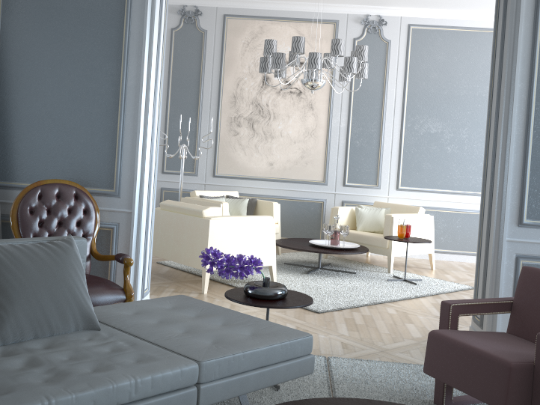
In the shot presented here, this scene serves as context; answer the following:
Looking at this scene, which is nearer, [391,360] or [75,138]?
[391,360]

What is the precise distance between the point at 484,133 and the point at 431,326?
3.57 meters

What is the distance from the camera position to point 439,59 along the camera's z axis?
730cm

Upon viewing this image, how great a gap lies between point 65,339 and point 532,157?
2.73 metres

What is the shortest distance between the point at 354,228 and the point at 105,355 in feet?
16.6

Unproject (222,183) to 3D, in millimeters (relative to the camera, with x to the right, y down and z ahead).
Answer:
(-539, -213, 7501)

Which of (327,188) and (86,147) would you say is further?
(327,188)

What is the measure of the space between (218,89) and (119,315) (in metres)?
5.07

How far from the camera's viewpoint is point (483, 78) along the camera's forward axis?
7303mm

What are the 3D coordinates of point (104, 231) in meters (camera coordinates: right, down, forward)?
(-0.98, 0.17, 3.89)

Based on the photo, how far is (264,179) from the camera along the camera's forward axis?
7.46 meters

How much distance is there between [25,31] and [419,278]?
157 inches

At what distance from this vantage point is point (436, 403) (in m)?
2.97

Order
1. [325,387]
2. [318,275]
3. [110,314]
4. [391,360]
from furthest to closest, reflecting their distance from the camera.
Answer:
[318,275] → [391,360] → [325,387] → [110,314]

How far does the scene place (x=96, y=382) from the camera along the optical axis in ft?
6.28

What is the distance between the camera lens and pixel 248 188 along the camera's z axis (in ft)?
24.6

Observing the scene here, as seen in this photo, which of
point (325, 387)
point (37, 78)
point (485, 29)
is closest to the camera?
point (325, 387)

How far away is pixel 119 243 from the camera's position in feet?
12.8

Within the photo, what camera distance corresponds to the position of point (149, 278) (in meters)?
4.15

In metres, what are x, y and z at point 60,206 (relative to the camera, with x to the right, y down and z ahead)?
(-1.16, 0.02, 3.62)

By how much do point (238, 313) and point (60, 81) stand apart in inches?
74.7

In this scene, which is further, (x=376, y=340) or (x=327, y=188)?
(x=327, y=188)

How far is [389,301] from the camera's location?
5.06m
